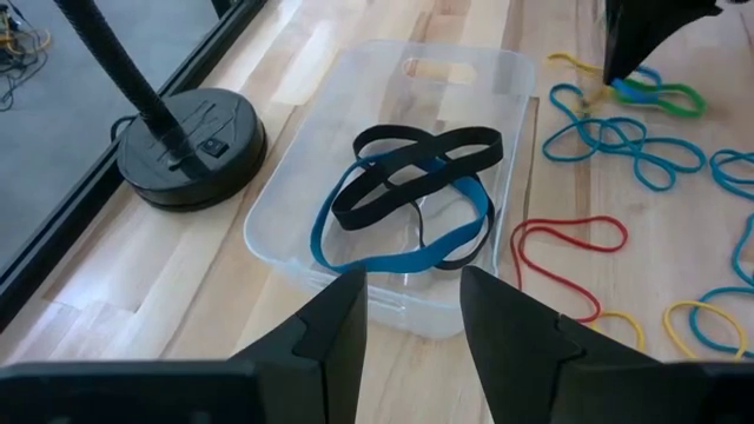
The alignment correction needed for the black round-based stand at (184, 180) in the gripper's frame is 0.17m to the left and 0.02m down.
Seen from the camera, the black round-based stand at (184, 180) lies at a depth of 0.31m.
